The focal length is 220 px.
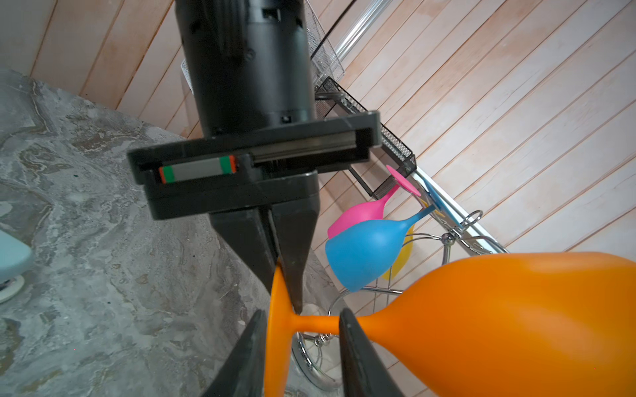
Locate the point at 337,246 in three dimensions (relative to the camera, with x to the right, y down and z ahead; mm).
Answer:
(51, 71, 327)

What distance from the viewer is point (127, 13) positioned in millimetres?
447

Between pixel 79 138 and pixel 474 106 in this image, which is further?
pixel 474 106

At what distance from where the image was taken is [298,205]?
3.54 inches

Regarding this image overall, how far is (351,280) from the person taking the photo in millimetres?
314

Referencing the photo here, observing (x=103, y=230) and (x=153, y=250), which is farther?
(x=153, y=250)

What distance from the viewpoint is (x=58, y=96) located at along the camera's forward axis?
0.394m

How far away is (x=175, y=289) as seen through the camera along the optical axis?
314 mm

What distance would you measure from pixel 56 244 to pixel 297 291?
30.3 centimetres

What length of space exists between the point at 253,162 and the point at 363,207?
350mm

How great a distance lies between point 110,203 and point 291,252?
35.7 centimetres

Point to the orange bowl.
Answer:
(516, 327)

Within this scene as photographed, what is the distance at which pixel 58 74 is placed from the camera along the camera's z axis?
0.451m

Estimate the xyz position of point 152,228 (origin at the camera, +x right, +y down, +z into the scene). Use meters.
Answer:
(-0.237, 0.050, 0.351)

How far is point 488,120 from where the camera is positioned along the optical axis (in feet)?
1.881

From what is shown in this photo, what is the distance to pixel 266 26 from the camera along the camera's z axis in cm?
8.2

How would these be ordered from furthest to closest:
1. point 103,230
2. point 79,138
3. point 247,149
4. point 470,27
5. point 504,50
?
point 470,27 → point 504,50 → point 79,138 → point 103,230 → point 247,149

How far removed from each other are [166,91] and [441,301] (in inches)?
27.64
